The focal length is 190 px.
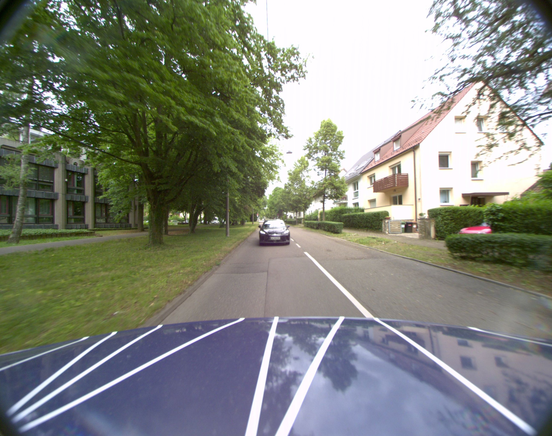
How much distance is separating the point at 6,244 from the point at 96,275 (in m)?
13.3

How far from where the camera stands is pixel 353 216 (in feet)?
67.4

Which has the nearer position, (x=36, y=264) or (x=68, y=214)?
(x=36, y=264)

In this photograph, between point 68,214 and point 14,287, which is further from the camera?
point 68,214

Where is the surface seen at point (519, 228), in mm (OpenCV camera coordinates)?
(9068, 313, 7249)

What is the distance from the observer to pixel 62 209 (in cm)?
1954

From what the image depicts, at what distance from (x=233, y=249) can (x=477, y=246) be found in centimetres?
890

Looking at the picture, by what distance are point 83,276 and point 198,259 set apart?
10.8 feet

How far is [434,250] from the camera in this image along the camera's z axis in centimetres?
849

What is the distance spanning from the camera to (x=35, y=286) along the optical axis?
501cm

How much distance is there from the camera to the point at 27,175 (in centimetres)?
1281

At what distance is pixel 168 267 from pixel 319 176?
60.6 feet

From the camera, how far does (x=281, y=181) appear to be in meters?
39.0

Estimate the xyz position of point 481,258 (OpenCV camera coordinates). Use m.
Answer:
(5.81, 1.10, 5.50)

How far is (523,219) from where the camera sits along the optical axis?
281 inches

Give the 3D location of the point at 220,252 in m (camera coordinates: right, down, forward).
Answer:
(-2.63, 1.51, 9.00)

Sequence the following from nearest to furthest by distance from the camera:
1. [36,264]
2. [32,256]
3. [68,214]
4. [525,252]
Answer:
[525,252] < [36,264] < [32,256] < [68,214]

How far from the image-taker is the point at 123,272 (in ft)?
19.8

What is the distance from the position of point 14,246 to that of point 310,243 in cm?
1747

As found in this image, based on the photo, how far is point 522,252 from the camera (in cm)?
449

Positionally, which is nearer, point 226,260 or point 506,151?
point 226,260

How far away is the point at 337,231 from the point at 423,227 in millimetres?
6014

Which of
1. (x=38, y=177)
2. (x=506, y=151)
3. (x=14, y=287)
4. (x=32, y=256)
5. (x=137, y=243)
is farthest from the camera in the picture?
(x=38, y=177)
